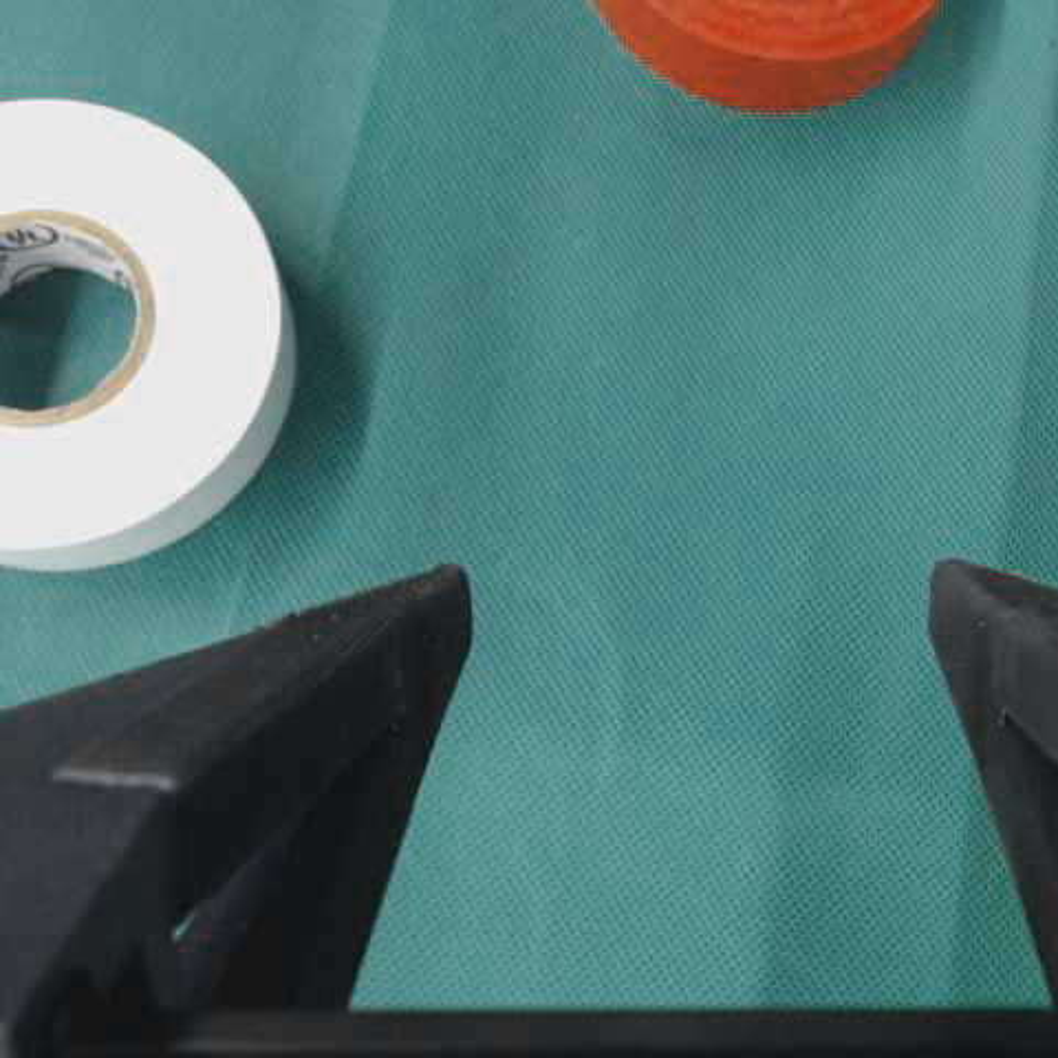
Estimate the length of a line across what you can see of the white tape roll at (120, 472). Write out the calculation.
Physical span ~ 7.2 cm
Edges: (147, 122), (147, 552)
Apparent span = 552 - 122 = 430 px
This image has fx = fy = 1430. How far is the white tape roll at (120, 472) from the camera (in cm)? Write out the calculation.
Depth = focal length * physical span / apparent span = 1430 * 7.2 / 430 = 23.9 cm
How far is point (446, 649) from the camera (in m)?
0.15
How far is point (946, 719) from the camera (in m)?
0.26
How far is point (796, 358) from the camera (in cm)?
26.6
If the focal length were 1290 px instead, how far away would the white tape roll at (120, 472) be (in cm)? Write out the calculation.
Depth = focal length * physical span / apparent span = 1290 * 7.2 / 430 = 21.6 cm
